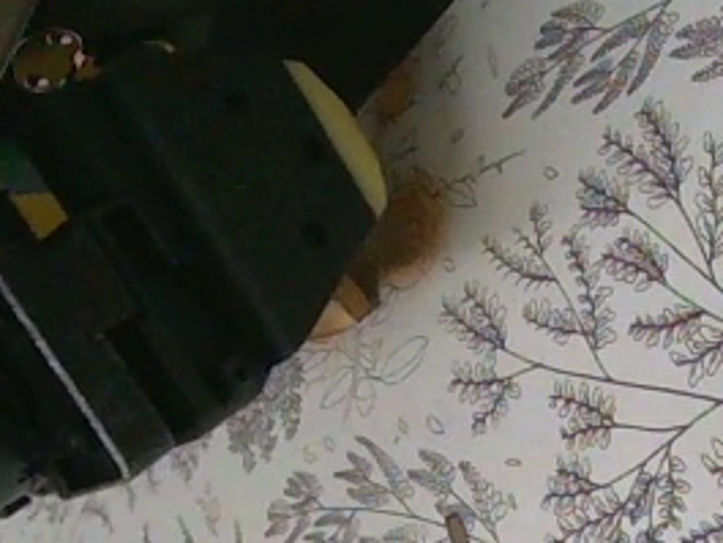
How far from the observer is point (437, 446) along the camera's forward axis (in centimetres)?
24.2

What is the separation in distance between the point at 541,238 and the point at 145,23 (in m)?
0.09

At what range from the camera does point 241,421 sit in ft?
1.08

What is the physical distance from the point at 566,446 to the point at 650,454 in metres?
0.02

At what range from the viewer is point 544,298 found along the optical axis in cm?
21.7

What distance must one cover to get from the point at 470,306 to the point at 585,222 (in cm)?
3.9

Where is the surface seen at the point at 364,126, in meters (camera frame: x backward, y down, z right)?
(-0.286, -0.038, 0.002)

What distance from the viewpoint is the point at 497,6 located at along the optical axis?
0.795 feet

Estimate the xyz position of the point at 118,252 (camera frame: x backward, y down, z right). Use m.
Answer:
(-0.194, -0.003, -0.041)

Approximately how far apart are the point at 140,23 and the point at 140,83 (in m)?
0.04

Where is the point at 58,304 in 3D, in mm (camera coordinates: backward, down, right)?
(-181, 6, -48)

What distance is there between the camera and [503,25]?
0.24 m

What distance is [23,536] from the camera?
1.666 ft

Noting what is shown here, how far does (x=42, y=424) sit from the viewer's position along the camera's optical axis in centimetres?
19.9

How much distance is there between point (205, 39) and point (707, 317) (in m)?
0.12

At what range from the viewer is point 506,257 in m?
0.23

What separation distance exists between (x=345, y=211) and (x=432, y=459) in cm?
6.5

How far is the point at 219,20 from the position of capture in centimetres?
23.5
